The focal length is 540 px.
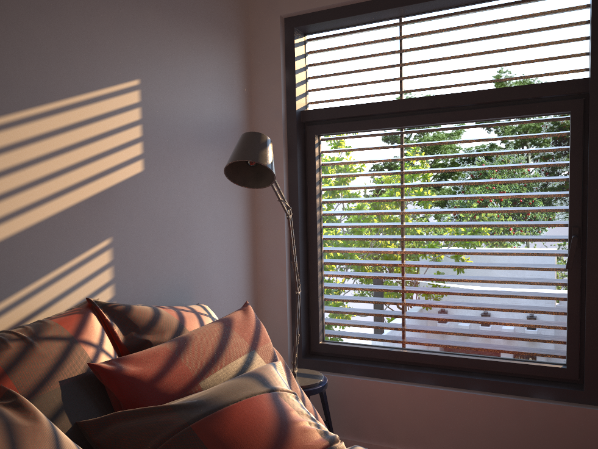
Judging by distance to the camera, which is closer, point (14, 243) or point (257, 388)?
point (257, 388)

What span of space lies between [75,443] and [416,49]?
7.74 ft

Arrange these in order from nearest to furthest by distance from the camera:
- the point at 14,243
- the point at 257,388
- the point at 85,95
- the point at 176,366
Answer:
the point at 257,388 < the point at 176,366 < the point at 14,243 < the point at 85,95

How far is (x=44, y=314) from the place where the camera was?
184 centimetres

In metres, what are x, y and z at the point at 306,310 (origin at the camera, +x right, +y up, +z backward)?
(0.05, -0.50, -3.08)

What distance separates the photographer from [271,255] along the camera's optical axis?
303 cm

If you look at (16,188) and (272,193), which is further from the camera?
(272,193)

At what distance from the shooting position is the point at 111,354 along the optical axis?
1.68 meters

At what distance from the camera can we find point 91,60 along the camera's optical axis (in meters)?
2.05

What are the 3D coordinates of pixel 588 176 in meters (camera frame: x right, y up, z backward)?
(1.26, 0.21, -2.35)

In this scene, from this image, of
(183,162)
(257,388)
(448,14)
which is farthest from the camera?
(448,14)

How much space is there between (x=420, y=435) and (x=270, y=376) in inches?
55.8

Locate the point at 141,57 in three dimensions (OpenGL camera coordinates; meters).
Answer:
(-0.65, 0.69, -2.28)

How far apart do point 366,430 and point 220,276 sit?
1122mm

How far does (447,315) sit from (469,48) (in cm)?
133

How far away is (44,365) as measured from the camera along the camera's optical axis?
1.43 m

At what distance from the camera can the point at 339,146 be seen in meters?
3.01

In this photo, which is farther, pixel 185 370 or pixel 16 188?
pixel 16 188

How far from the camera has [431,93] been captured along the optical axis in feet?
9.10

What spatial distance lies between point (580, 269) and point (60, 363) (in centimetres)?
218

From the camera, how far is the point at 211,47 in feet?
8.93

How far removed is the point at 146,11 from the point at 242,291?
1.44 m

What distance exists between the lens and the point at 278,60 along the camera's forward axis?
9.73ft
